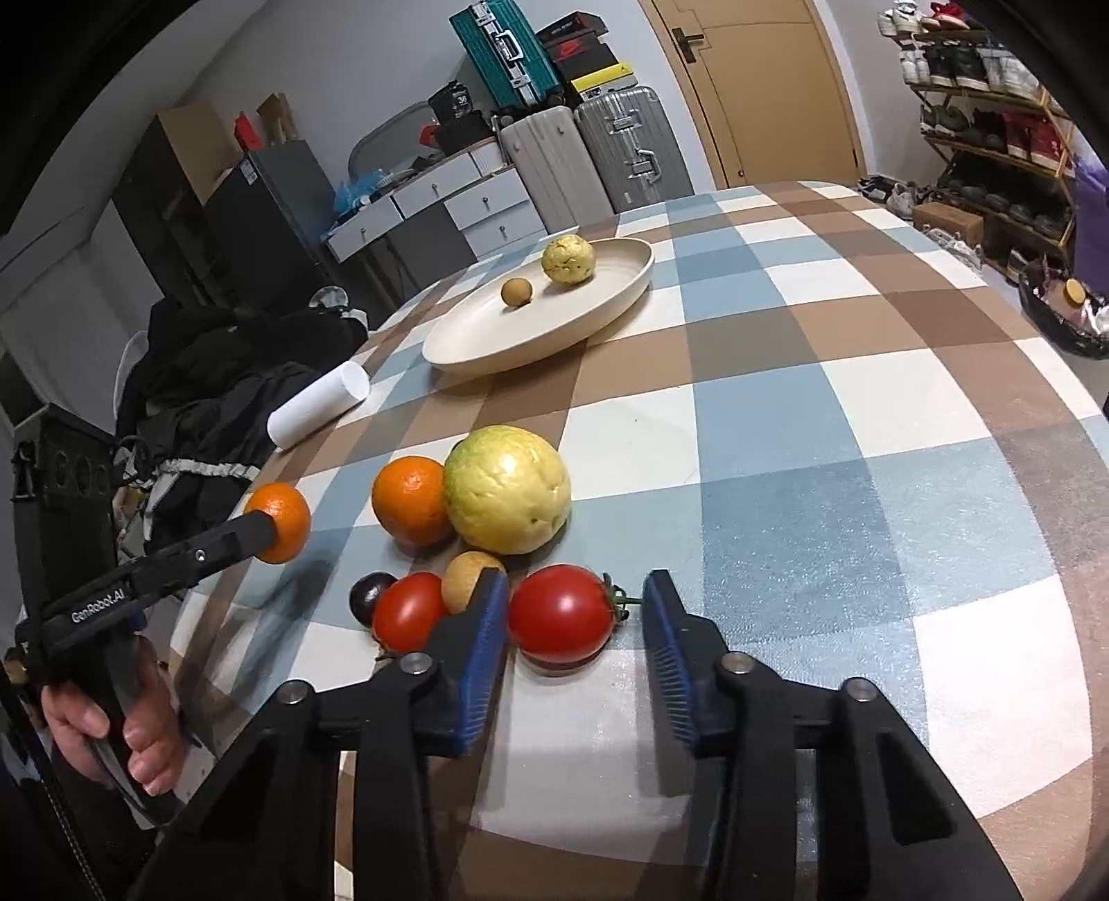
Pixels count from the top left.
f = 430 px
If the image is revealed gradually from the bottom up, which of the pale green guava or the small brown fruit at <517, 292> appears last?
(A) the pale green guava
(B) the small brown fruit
B
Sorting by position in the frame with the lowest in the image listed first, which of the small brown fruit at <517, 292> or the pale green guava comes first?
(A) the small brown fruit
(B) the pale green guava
B
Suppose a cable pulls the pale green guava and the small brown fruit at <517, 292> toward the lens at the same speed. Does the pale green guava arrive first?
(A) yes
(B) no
A
